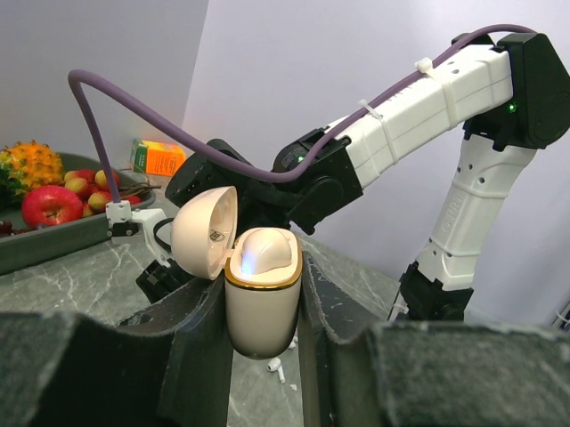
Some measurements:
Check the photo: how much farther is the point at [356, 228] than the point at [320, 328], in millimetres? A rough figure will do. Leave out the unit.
760
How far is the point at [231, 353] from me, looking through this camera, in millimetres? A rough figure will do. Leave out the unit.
120
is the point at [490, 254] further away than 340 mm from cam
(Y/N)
Y
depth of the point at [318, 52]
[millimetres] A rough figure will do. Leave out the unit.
783
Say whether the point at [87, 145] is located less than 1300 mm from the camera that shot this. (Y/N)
Y
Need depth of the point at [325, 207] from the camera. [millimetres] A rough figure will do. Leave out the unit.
311
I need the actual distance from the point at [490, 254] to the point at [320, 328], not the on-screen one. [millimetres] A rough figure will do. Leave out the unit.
772
